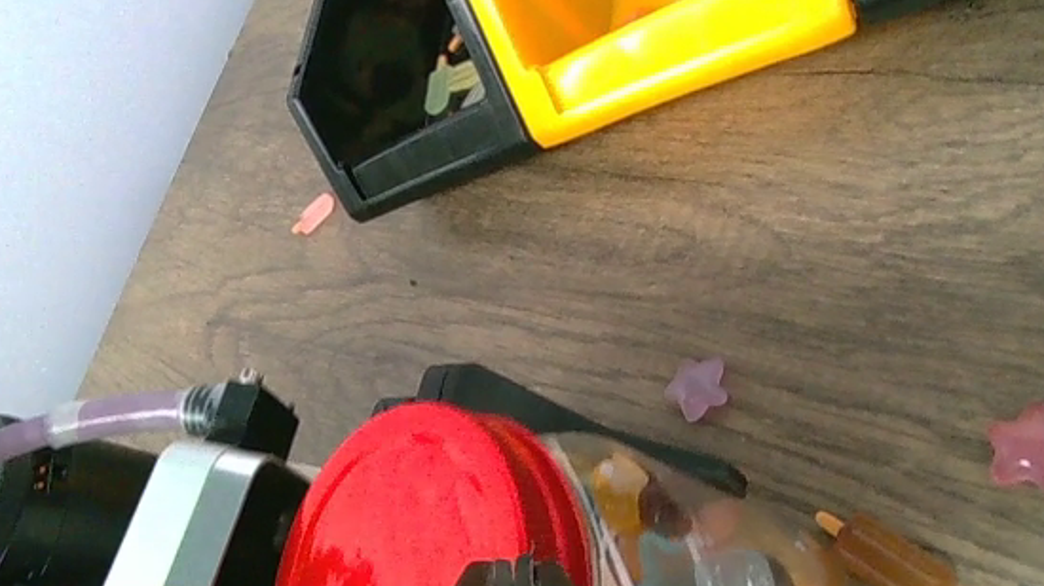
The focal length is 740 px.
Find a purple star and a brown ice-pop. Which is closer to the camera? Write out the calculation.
Purple star: pixel (695, 389), depth ~ 24.0 cm
Brown ice-pop: pixel (885, 560), depth ~ 18.5 cm
Comparison: 18.5 < 24.0
Closer: brown ice-pop
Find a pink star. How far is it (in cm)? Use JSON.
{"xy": [1031, 442], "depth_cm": 17.5}
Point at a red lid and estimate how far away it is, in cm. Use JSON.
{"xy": [437, 488], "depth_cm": 11.8}
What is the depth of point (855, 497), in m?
0.199
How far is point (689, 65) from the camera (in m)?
0.247
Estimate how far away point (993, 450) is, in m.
0.181
